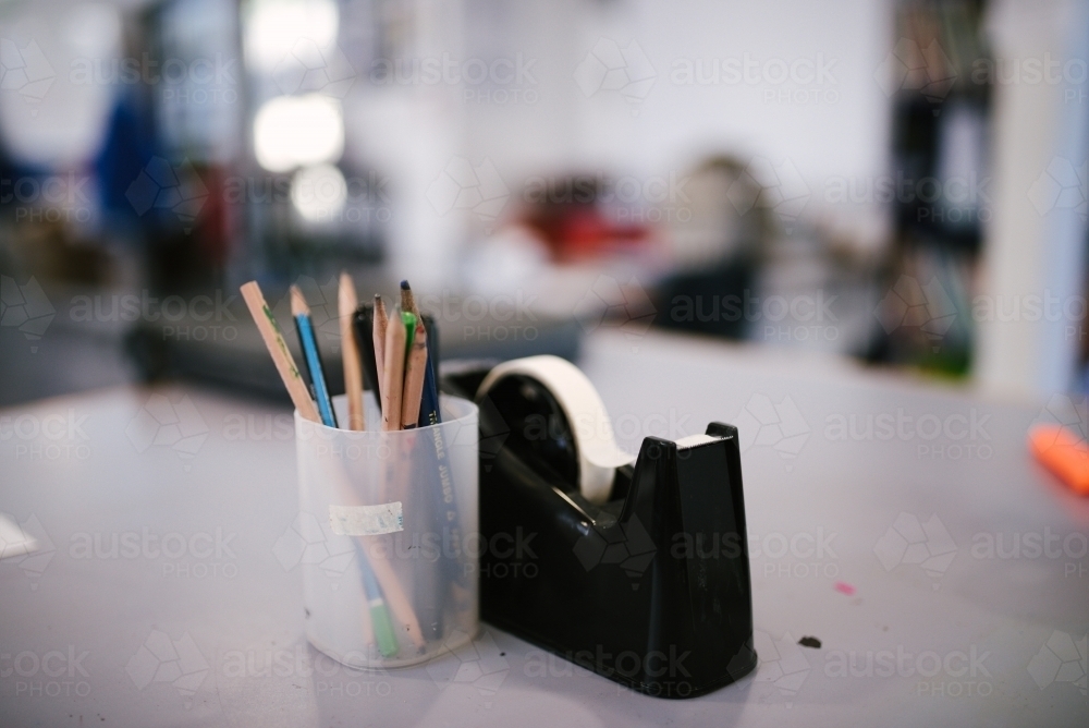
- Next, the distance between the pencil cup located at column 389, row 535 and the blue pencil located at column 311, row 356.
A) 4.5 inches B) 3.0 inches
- B)
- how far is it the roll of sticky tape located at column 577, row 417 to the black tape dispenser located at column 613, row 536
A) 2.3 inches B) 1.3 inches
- A)
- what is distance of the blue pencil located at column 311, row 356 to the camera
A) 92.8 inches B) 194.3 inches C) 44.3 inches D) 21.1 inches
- D)
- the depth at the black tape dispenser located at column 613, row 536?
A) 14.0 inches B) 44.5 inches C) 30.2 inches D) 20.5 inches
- D)
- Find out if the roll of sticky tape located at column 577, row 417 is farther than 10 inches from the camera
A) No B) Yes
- B)
